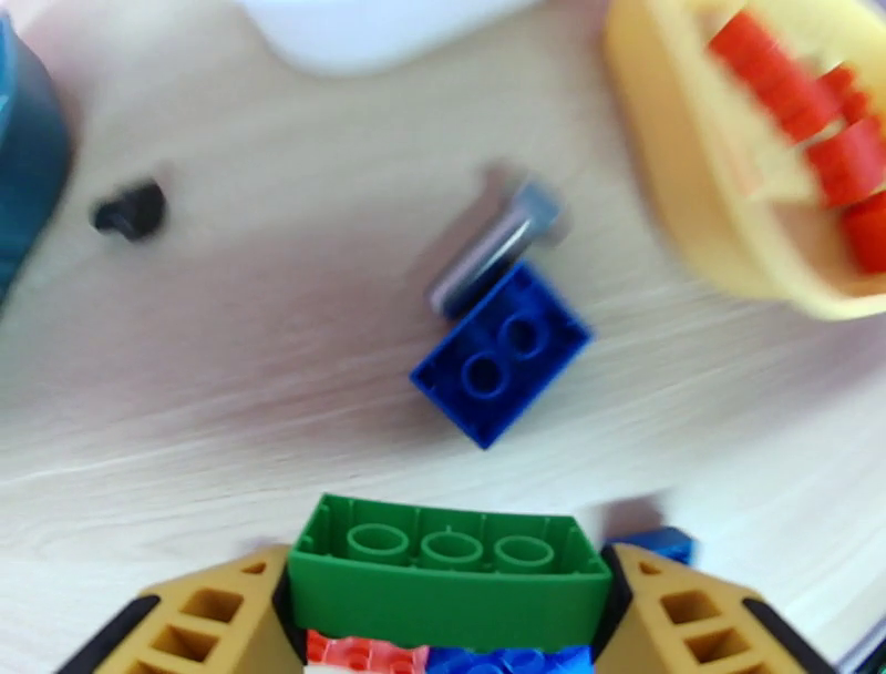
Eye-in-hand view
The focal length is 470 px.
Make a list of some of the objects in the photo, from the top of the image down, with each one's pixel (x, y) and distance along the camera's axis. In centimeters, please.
- white plastic bin: [339, 38], 12.3 cm
- red toy brick: [742, 39], 13.0 cm
- yellow plastic bin: [740, 204], 9.3 cm
- black plastic part: [138, 212], 13.4 cm
- metal bolt: [529, 212], 13.4 cm
- blue toy brick: [521, 336], 13.8 cm
- blue toy brick: [672, 543], 14.1 cm
- red toy brick: [357, 654], 13.6 cm

